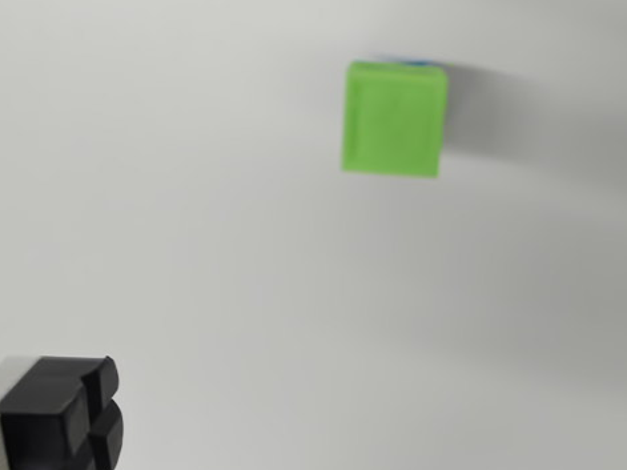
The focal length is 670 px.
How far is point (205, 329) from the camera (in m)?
0.513
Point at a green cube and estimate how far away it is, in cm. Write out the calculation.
Pixel: (394, 100)
Edge pixels: (345, 115), (441, 122)
Size in pixels = √((441 - 345)² + (122 - 115)²) = 96 px
Real size ≈ 5.2 cm
Distance from the camera = focal length · real size / size in pixels = 670 · 5.2 / 96 = 36.3 cm
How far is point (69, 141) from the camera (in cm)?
47.3
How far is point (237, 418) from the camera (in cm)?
53.5
